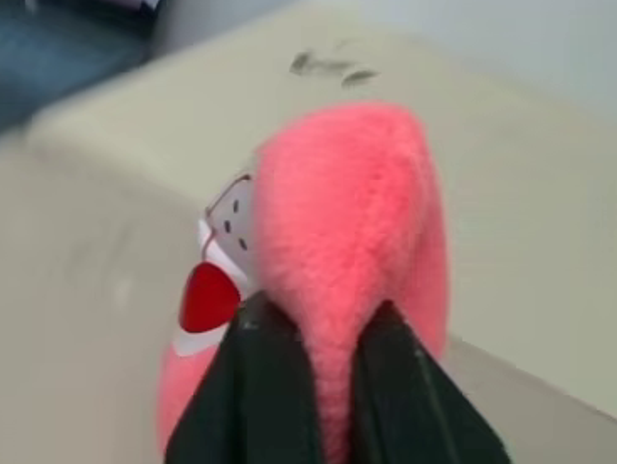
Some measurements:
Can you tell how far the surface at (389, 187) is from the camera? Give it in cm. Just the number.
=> 8.8
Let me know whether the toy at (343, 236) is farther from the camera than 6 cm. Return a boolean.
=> true
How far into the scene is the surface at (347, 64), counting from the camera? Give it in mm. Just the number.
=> 591
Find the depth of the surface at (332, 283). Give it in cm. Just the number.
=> 7.7
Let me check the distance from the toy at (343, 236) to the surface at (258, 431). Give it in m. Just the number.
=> 0.028
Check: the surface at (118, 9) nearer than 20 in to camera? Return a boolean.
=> false
